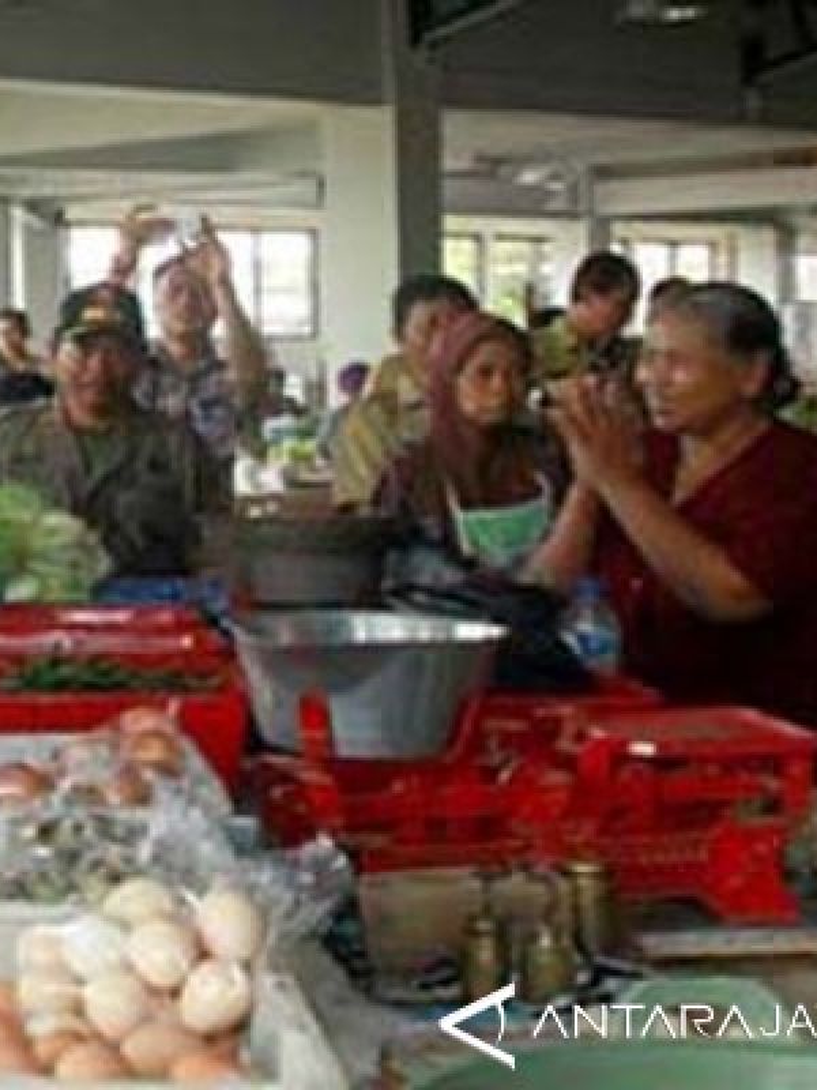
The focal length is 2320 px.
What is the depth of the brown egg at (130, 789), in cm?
199.4
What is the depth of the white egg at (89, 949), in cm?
152.3
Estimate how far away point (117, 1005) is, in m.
1.458
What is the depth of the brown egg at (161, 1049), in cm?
139.4
